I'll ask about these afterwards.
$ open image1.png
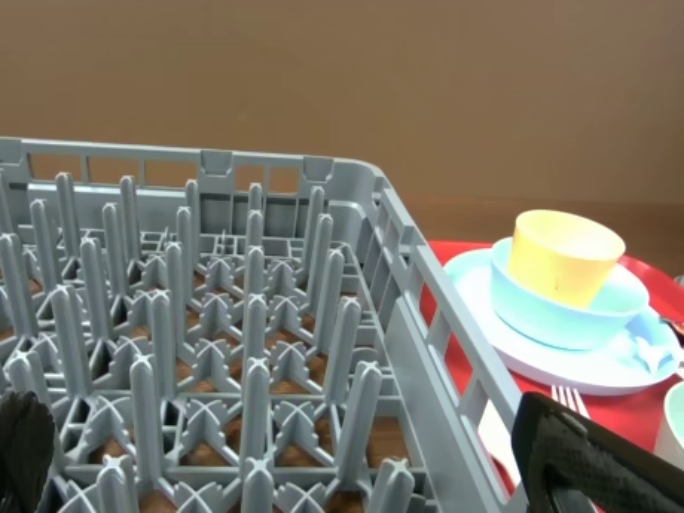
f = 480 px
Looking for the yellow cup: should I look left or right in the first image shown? right
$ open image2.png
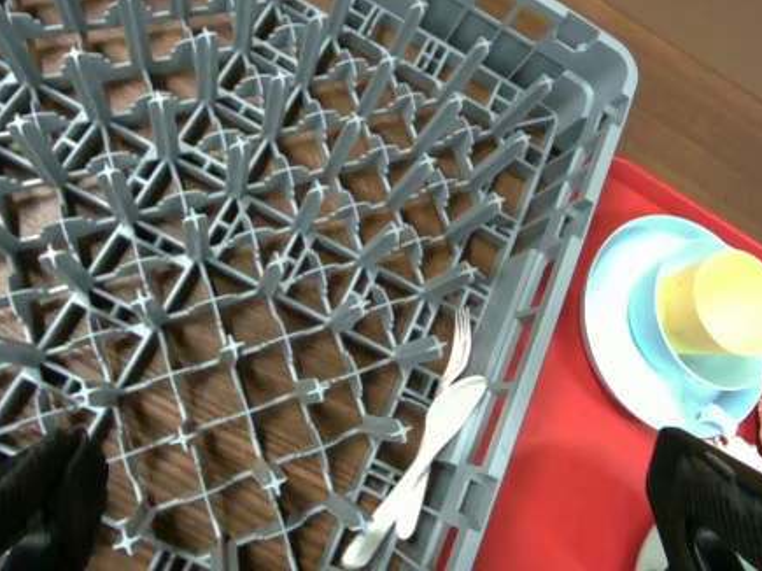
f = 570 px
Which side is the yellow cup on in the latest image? right
